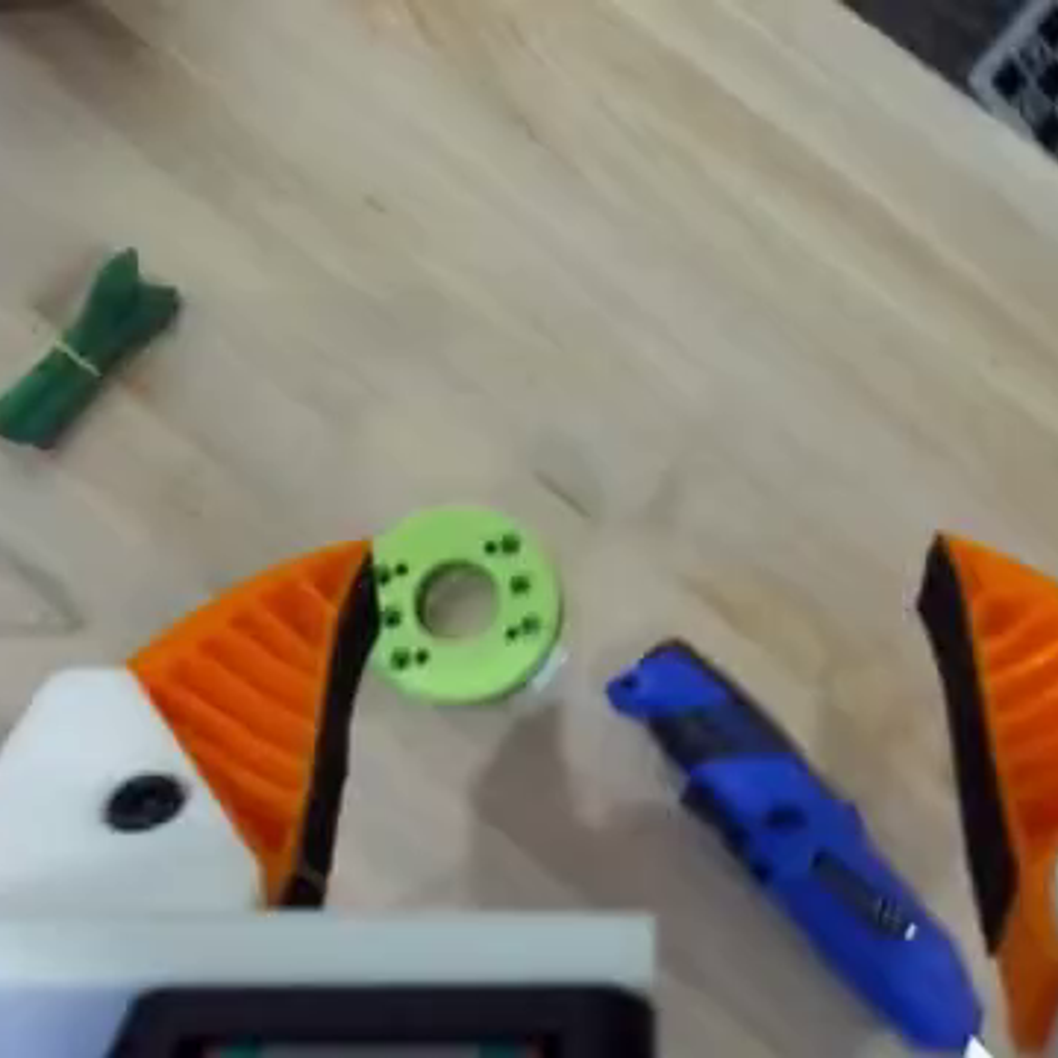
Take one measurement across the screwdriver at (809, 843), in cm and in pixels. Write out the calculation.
True size ≈ 5.2 cm
Edge pixels: (761, 887), (853, 805)
Apparent size = √((853 − 761)² + (887 − 805)²) = 123 px
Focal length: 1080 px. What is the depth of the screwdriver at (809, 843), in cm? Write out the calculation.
Depth = focal length × true size ÷ apparent size = 1080 × 5.2 ÷ 123 = 45.7 cm
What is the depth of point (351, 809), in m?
0.46
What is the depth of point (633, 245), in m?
0.54
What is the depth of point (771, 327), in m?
0.54
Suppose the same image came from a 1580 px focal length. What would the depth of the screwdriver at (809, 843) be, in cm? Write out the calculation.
Depth = focal length × true size ÷ apparent size = 1580 × 5.2 ÷ 123 = 66.8 cm
